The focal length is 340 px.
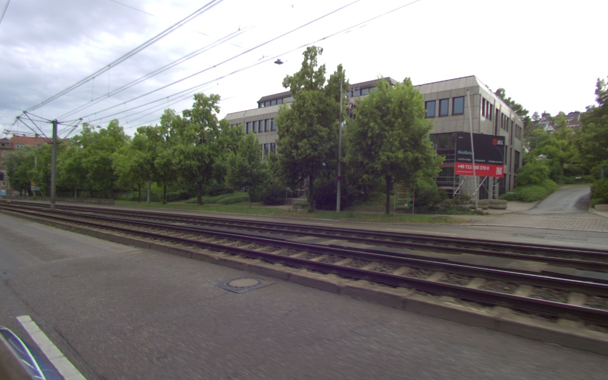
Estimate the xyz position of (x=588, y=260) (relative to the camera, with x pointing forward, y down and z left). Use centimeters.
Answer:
(652, 130, -536)

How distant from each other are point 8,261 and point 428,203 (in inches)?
904

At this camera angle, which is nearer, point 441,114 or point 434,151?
point 434,151

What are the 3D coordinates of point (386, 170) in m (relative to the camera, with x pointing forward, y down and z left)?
(20.63, -1.12, -4.94)

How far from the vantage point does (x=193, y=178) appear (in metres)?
37.2

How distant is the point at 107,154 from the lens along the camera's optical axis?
50535 mm

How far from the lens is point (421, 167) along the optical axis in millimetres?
21185

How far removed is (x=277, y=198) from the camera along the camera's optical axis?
36.5 metres

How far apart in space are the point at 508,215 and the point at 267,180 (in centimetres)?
1950

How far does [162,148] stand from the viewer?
40.6 metres

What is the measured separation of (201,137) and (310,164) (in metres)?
18.1

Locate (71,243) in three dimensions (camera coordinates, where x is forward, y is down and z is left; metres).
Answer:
(10.30, 1.56, 6.99)

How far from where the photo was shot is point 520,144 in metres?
46.2

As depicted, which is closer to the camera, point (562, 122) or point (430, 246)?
point (430, 246)

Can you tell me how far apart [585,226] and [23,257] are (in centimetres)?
2211

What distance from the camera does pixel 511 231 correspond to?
15.9m

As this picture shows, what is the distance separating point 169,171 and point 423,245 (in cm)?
3135

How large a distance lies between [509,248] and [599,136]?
1045 inches

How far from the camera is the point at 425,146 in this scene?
67.4 ft

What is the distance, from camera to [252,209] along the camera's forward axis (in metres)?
31.0

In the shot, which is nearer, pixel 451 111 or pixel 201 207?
pixel 451 111

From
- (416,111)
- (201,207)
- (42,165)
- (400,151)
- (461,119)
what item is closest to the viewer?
(400,151)

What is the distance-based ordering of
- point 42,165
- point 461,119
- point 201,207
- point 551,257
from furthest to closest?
point 42,165 → point 201,207 → point 461,119 → point 551,257
